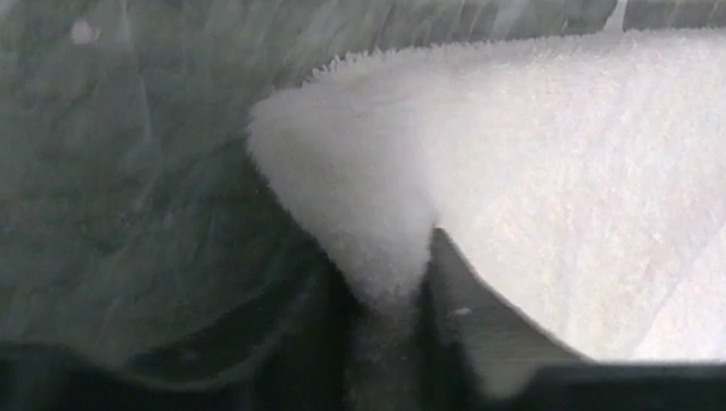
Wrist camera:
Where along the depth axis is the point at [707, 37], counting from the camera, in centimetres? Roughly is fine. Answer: around 20 cm
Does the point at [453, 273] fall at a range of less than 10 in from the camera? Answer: yes
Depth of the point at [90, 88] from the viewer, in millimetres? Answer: around 111 mm
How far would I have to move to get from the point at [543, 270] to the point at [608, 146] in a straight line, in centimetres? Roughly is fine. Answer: around 4 cm
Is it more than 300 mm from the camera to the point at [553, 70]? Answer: no
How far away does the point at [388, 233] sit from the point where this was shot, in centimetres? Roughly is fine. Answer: around 13 cm
